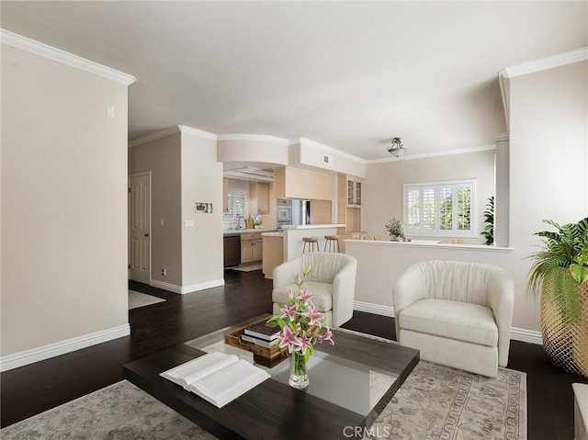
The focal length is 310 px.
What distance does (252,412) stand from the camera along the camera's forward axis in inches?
55.2

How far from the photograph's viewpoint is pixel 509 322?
2357 mm

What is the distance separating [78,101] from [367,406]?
11.8 ft

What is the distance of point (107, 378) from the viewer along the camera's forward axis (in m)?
2.52

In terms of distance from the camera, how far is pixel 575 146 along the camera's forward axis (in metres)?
2.99

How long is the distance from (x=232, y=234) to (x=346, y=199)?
2.96 meters

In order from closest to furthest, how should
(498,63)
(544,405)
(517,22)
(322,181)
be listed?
(544,405)
(517,22)
(498,63)
(322,181)

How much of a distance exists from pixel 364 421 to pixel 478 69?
354 cm

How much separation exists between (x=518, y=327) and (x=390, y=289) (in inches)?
53.1

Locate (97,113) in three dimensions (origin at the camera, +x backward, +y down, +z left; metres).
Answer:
(-3.25, -1.10, 2.03)

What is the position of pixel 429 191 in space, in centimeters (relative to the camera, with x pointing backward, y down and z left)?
(-753, -68, -326)

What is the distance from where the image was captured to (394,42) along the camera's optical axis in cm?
278

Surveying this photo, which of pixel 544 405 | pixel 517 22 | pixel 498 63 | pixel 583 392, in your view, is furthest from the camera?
pixel 498 63

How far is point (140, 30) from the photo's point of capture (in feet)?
8.46

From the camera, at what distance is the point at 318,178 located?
7.29m

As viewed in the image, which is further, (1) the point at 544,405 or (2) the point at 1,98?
(2) the point at 1,98

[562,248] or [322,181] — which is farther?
[322,181]

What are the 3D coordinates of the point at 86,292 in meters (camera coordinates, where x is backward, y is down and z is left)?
(-3.16, 0.73, 2.09)

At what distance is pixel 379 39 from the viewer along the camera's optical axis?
8.96ft

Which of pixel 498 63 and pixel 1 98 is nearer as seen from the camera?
pixel 1 98

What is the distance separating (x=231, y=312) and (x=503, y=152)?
3.82 metres

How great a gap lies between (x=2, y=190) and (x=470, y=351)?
4.02 metres

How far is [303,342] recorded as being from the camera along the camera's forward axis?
4.98ft
